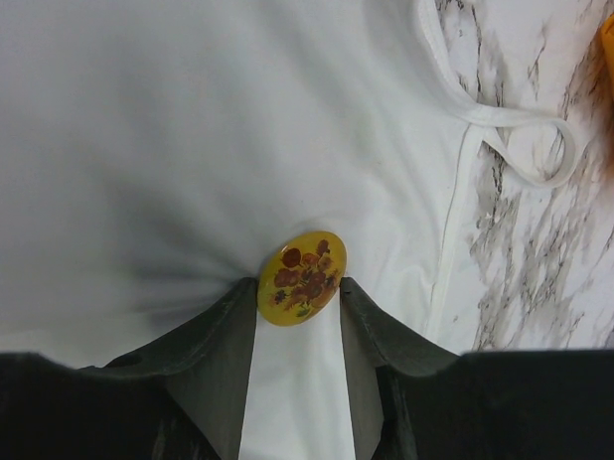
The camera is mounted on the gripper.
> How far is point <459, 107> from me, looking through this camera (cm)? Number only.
17.2
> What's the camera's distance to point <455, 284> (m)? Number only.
0.221
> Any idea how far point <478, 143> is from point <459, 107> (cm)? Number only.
2.5
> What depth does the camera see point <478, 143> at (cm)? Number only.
18.7
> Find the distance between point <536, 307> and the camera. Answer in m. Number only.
0.283
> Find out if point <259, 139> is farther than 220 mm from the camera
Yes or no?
no
